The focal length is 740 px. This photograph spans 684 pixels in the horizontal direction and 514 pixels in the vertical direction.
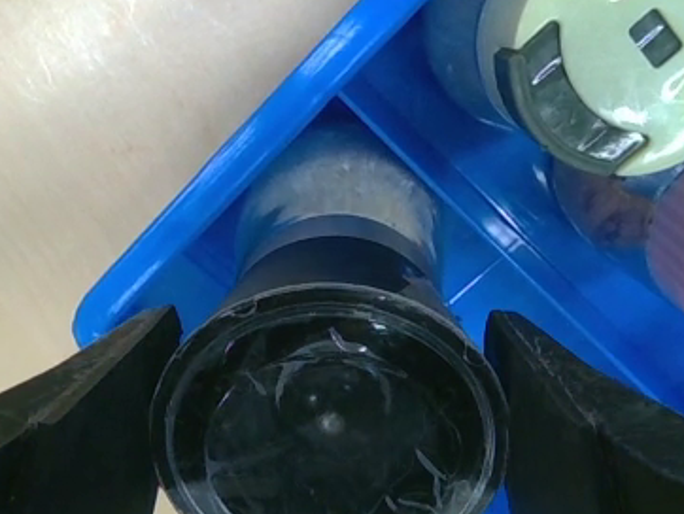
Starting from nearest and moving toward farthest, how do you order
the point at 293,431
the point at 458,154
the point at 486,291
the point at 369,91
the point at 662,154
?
the point at 293,431, the point at 662,154, the point at 369,91, the point at 458,154, the point at 486,291

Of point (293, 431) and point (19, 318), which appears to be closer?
point (293, 431)

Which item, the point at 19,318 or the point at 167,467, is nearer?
the point at 167,467

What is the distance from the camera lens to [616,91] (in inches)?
5.31

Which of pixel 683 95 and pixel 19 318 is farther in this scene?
pixel 19 318

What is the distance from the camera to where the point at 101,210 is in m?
0.265

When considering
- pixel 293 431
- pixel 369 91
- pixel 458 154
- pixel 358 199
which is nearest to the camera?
pixel 293 431

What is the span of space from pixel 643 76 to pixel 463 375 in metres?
0.067

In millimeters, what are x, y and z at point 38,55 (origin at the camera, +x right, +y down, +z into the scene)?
(-100, -67, 245)

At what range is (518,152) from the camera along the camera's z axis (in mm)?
247

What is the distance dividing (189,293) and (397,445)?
0.115 m

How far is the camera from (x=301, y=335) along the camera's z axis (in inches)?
4.48

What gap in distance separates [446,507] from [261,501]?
30 millimetres

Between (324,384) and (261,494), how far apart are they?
21 mm

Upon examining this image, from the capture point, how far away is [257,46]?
0.243 m

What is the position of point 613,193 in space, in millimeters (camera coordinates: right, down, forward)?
(76, -18, 203)

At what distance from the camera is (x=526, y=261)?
0.264m

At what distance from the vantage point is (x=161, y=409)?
0.117 metres

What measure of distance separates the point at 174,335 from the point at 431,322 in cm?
5.7

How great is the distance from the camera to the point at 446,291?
270mm

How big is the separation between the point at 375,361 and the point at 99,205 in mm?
179

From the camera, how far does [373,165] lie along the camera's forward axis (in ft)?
0.614

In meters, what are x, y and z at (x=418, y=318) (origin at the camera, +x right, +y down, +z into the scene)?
(0.012, 0.009, 0.112)
